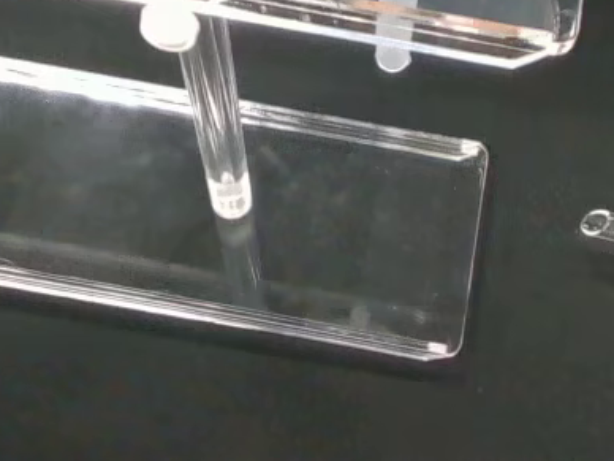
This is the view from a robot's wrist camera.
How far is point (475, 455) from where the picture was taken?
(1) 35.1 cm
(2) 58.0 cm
(1) 35.1 cm
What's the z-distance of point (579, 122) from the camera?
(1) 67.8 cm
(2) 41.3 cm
(2) 41.3 cm
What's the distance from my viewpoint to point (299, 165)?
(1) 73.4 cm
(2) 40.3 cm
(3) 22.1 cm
(2) 40.3 cm
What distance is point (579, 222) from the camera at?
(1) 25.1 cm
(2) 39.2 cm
(2) 39.2 cm
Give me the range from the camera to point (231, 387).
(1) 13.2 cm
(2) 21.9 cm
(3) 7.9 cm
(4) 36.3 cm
(4) 36.3 cm
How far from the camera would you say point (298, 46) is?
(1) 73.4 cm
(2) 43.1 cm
(2) 43.1 cm
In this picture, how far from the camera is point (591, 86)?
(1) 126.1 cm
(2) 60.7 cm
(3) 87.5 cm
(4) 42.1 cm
(4) 42.1 cm
